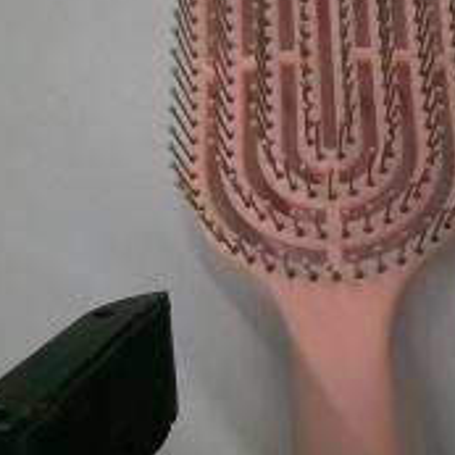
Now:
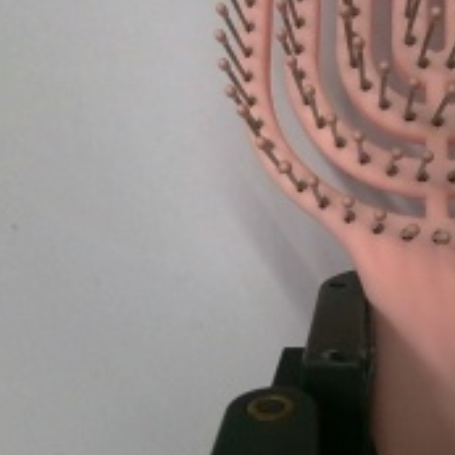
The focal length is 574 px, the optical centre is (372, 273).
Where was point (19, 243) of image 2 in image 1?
out of view
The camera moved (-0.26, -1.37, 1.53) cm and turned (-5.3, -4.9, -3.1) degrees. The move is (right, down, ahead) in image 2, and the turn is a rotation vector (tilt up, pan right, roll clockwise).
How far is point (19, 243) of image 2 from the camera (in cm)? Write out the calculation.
In image 1: out of view, so can't triangulate
Depth ≈ 13.1 cm
